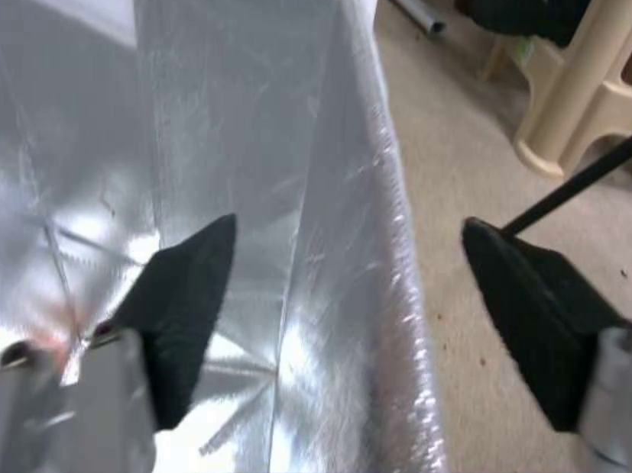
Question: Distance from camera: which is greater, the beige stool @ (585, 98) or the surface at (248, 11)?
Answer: beige stool @ (585, 98)

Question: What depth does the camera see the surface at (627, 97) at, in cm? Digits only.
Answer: 64.1

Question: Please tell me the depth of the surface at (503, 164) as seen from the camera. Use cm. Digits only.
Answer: 67.9

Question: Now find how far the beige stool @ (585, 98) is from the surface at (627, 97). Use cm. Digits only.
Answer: 6.3

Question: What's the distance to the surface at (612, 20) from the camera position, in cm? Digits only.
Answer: 63.2

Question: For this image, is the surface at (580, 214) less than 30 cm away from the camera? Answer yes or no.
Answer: no

